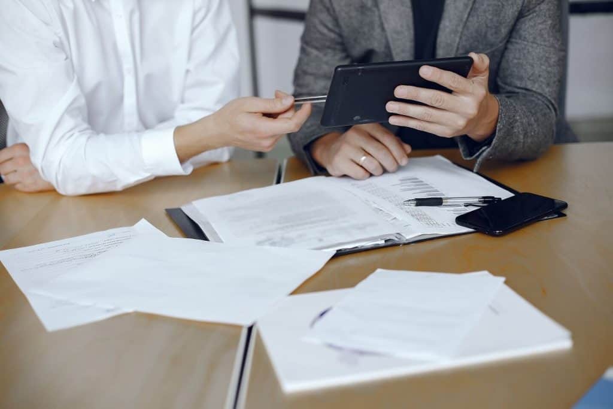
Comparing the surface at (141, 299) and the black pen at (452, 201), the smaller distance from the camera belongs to the surface at (141, 299).
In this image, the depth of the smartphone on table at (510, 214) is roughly 1.22 m.
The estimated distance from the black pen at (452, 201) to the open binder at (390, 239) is 0.15 m.
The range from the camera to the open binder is 1.18 m.
